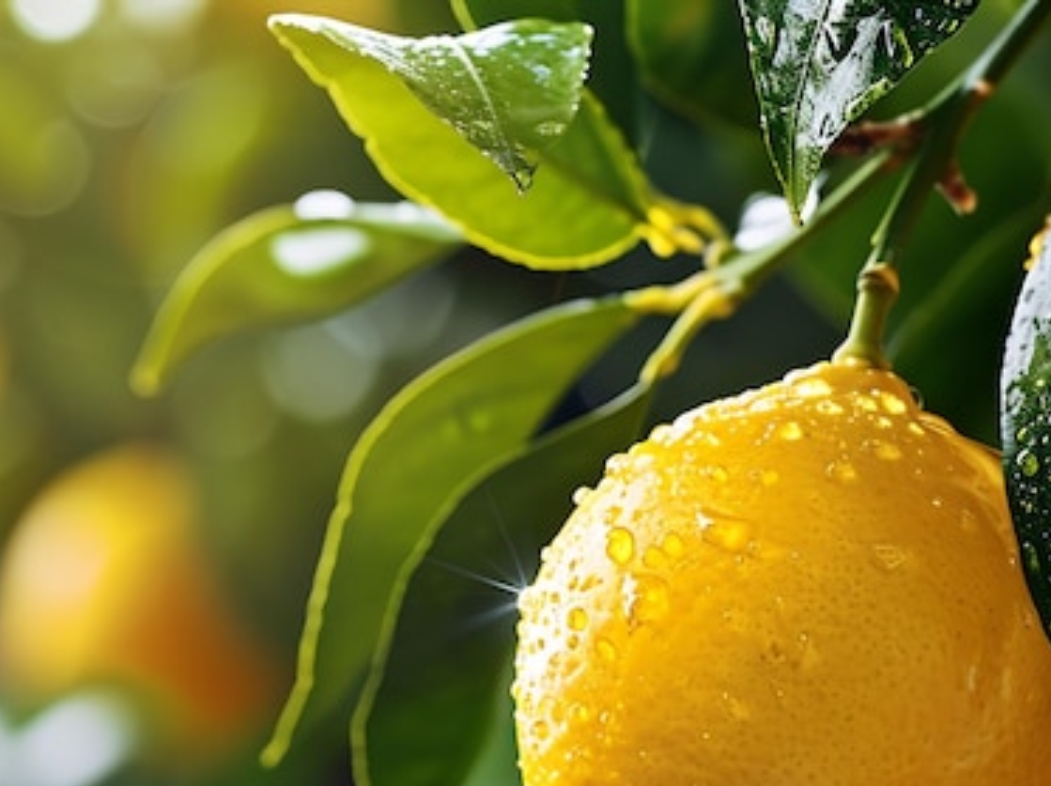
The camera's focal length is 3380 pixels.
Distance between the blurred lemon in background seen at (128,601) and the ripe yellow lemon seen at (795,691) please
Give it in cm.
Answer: Just about 47.8cm.
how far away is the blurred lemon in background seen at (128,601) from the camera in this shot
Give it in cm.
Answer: About 80.3cm from the camera.
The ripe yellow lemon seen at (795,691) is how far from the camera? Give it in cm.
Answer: It's about 35.1cm away.
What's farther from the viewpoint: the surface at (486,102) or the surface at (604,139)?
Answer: The surface at (604,139) is deeper.
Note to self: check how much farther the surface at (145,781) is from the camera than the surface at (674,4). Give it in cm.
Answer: 35.3cm farther.
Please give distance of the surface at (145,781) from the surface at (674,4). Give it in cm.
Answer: ~40.0cm
